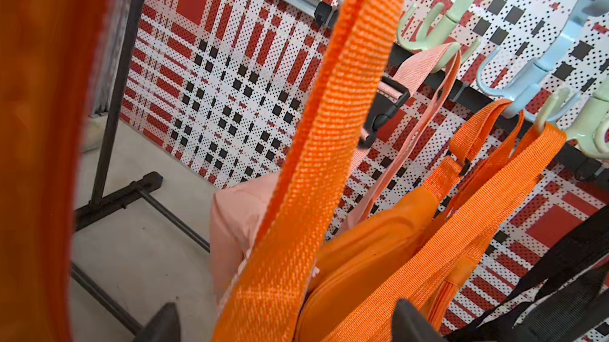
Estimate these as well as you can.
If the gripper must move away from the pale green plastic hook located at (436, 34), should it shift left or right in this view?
left

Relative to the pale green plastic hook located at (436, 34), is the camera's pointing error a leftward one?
yes

